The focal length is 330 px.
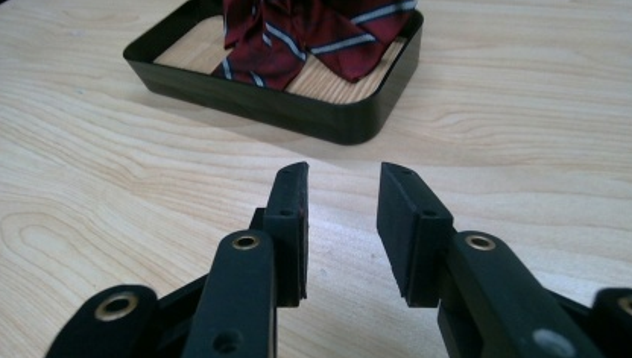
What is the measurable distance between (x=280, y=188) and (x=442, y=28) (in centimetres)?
21.0

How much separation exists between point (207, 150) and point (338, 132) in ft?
0.27

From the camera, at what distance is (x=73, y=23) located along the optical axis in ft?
1.23

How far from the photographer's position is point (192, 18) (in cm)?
28.2

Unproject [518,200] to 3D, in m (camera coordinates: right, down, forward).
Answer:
(0.092, 0.010, 0.148)

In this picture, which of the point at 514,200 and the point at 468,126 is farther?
the point at 468,126

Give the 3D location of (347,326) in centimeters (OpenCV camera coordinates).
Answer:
(1.2, 5.9, 13.0)

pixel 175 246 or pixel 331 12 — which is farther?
pixel 331 12

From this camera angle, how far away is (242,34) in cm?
24.2

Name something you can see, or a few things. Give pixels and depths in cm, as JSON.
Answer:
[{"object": "shallow black tray", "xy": [330, 120], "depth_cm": 17.2}]

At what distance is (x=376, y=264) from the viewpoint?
0.468ft

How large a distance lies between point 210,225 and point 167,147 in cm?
7.3

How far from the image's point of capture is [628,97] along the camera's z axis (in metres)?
0.17

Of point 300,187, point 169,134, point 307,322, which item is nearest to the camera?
point 300,187

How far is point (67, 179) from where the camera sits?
0.21 meters

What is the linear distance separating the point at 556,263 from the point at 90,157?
10.56 inches

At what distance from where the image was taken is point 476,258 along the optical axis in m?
0.06

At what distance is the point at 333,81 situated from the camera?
20.6cm
